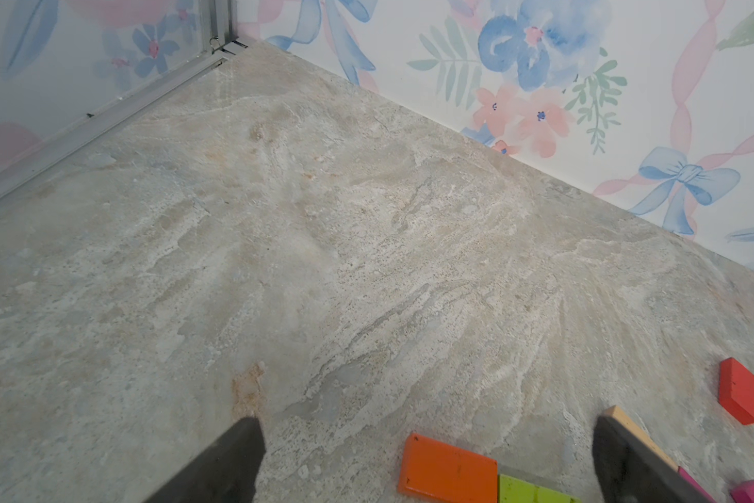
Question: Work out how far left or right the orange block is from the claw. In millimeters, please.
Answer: right by 11 mm

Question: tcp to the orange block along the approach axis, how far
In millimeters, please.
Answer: 64 mm

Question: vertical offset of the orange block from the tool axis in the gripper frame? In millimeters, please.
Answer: down by 130 mm

